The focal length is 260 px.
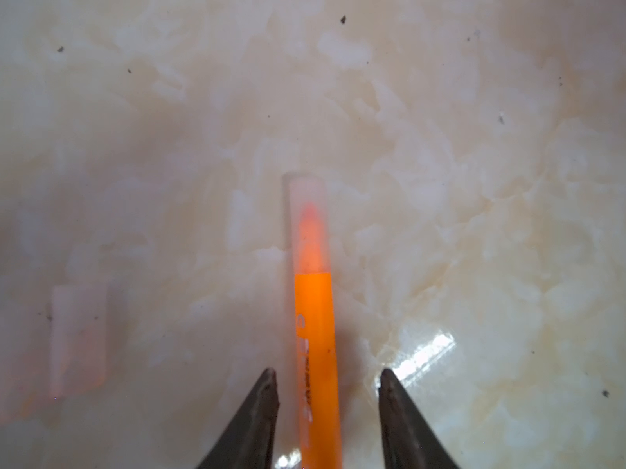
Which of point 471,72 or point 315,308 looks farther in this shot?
point 471,72

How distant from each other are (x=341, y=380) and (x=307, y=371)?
0.021 m

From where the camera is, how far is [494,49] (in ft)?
0.412

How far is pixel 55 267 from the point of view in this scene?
11.2 cm

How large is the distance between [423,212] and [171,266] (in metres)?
0.111

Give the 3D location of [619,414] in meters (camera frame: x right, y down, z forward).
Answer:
(0.138, 0.076, 0.111)

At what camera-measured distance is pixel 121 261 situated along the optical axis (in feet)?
0.369

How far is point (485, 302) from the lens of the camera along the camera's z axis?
4.50 inches

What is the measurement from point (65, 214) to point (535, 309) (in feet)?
0.680

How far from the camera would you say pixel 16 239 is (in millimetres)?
113

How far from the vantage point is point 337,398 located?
103 mm

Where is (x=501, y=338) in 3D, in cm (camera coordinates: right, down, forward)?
(8.4, 4.3, 11.3)

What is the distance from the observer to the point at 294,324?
0.112 meters

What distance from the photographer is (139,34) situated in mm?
122

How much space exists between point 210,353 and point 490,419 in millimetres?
122
